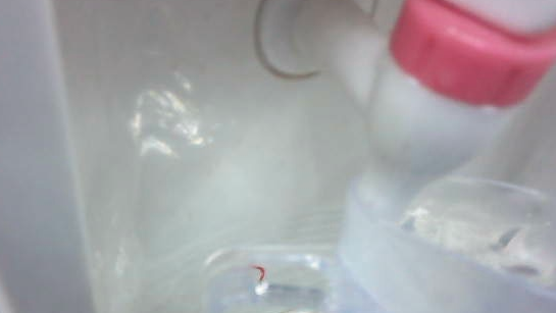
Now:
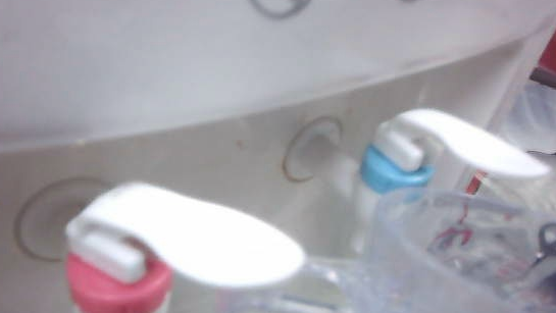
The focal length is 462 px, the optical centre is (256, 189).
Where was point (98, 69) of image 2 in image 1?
out of view
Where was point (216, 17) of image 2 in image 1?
out of view
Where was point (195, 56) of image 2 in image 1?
out of view
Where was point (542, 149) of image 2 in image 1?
out of view
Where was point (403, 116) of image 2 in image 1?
out of view
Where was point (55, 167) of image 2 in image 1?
out of view
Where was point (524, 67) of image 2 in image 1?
out of view
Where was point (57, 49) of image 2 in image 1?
out of view
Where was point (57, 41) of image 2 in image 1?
out of view
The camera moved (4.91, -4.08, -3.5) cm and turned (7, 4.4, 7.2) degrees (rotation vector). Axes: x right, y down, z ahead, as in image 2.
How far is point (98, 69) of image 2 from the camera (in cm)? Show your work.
Same point in image 1: out of view, so can't triangulate
Depth by eye ≈ 8.0 cm
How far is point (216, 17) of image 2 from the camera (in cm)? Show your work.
Same point in image 1: out of view, so can't triangulate
Depth by eye ≈ 8.7 cm
